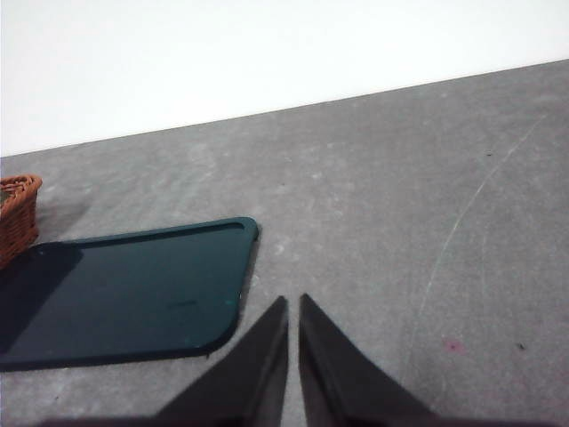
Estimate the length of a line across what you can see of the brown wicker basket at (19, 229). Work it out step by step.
Physical span ≈ 9.2 cm
Edges: (20, 175), (20, 252)
Apparent span = 252 - 175 = 77 px
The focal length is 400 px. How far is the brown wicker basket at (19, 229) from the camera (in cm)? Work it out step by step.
Depth = focal length · physical span / apparent span = 400 · 9.2 / 77 = 47.8 cm
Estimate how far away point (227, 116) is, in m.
0.724
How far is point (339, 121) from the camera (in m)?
0.601
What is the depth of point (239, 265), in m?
0.340
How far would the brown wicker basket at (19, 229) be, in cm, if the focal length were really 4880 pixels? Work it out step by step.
Depth = focal length · physical span / apparent span = 4880 · 9.2 / 77 = 583.1 cm
